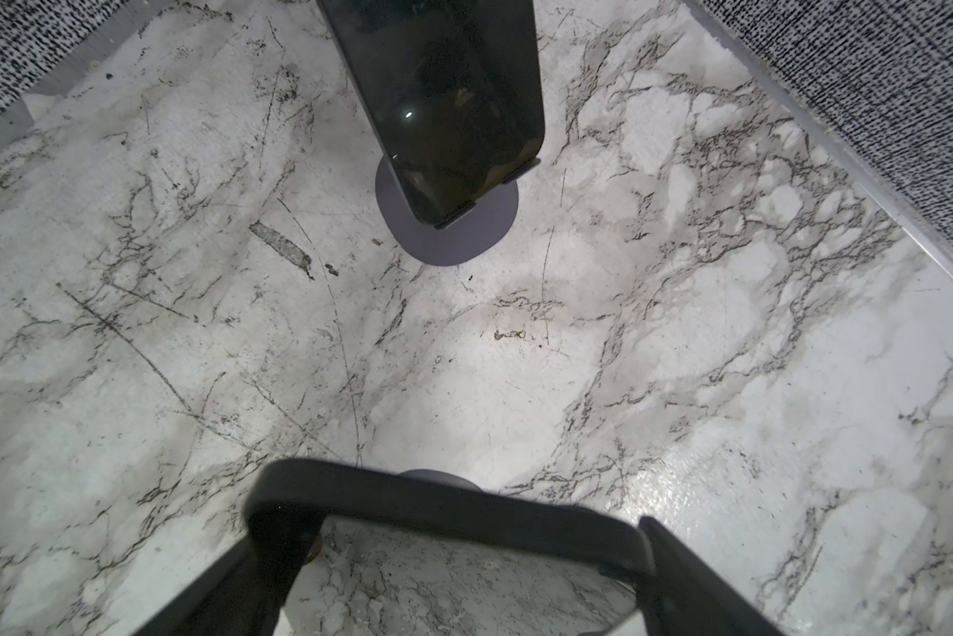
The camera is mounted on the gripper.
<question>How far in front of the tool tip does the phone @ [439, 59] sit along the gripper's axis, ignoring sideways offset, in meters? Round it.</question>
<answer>0.09</answer>
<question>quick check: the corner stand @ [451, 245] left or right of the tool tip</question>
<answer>left</answer>
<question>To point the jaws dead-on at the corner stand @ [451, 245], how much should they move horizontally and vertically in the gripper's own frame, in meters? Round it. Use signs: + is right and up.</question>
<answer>[-0.01, 0.03]</answer>
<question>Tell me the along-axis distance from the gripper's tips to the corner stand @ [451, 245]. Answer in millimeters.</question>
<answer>167</answer>
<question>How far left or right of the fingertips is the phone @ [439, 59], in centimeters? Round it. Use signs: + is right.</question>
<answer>-1</answer>
